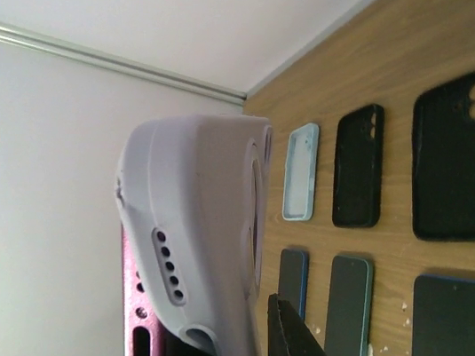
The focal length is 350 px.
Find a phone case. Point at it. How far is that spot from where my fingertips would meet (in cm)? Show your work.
Where the fingertips would meet: at (252, 318), depth ≈ 9.6 cm
Phone case: at (454, 170), depth ≈ 31.5 cm
Ahead = object depth - fingertip depth = 31.5 - 9.6 = 21.9 cm
Right of the fingertips ≈ 18.5 cm
Down from the fingertips ≈ -5.9 cm
Distance = √(ahead² + right² + down²) = √(21.9² + 18.5² + (-5.9)²) = 29.3 cm
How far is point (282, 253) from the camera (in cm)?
56.6
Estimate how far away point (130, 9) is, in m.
0.589
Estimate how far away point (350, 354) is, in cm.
39.4
